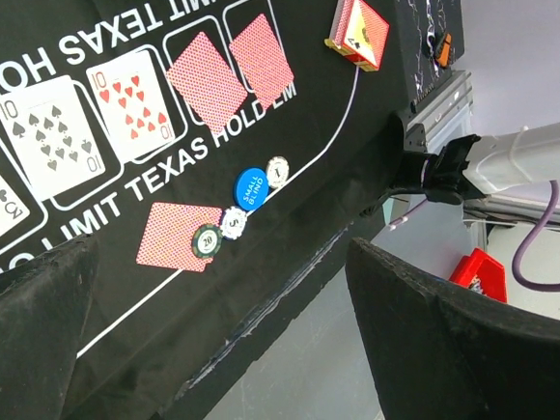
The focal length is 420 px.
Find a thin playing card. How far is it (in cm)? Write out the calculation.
Pixel: (176, 219)
Endpoints: (174, 269), (183, 205)
Span in pixels = √((183 − 174)² + (269 − 205)²) = 65 px
True span ≈ 6.9 cm
Distance = focal length × true span / span in pixels = 420 × 6.9 / 65 = 44.6 cm
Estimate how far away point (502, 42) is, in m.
0.733
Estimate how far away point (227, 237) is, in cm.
47.8
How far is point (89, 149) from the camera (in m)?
0.361
